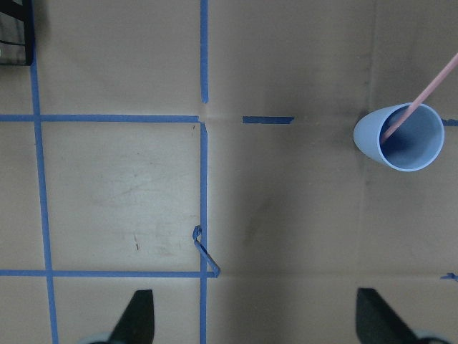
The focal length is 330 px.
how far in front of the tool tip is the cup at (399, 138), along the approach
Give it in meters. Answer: 0.302 m
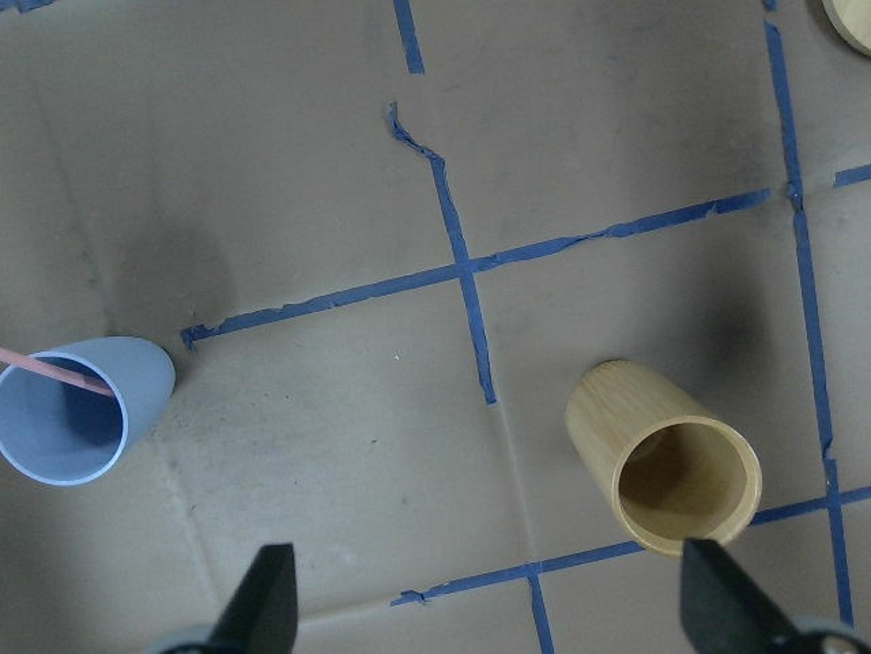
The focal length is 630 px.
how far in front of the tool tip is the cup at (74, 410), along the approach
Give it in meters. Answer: 0.248 m
